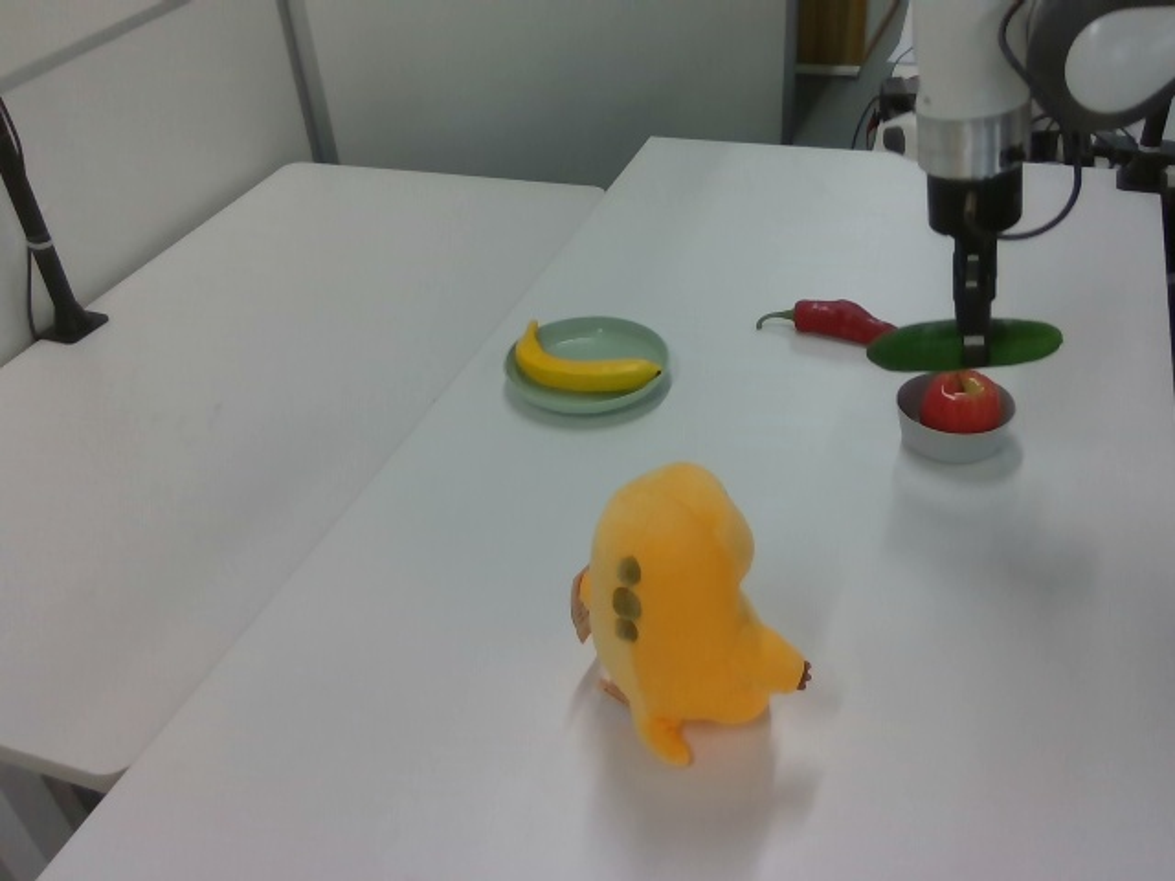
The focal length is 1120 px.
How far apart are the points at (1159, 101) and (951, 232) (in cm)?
19.9
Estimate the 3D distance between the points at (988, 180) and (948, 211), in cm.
4.0
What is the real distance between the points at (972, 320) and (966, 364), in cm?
5.6
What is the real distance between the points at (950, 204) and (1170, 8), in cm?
22.6
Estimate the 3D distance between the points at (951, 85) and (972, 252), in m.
0.141
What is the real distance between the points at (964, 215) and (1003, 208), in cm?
3.0
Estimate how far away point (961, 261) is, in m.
0.933
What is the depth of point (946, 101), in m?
0.866
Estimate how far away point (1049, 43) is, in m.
0.756
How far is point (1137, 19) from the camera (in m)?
0.725
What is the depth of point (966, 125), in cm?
86.6
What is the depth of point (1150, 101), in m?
0.753
